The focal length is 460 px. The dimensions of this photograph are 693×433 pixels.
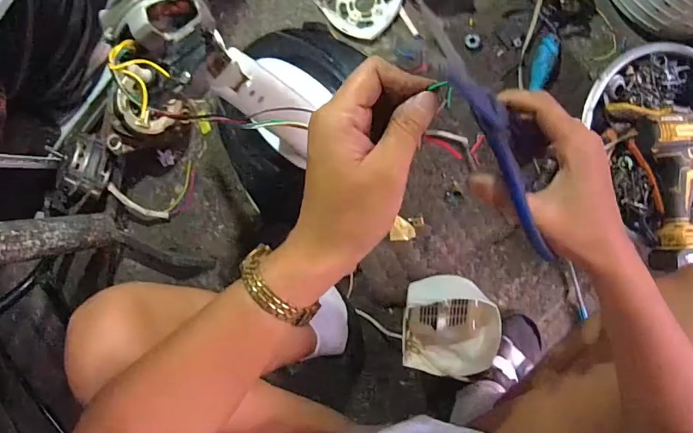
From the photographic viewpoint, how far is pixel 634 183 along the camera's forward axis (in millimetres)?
551

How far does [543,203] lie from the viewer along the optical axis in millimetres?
276

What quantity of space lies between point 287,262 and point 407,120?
0.347ft

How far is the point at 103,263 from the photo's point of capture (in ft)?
2.784

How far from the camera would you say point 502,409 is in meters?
0.456

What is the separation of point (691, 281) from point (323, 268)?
0.360 metres

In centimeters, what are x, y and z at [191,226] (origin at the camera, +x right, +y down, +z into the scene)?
(-27.6, 2.3, 79.0)

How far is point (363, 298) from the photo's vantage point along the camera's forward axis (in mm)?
709

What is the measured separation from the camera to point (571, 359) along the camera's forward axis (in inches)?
16.99

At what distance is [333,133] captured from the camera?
24.9 cm

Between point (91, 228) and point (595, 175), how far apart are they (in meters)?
0.724

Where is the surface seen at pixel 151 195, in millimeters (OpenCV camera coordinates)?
(-360, -29, 797)

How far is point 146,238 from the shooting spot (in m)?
0.805

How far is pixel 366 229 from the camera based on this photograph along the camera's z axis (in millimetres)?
252

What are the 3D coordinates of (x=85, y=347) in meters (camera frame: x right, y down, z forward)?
(-0.201, 0.106, 0.305)
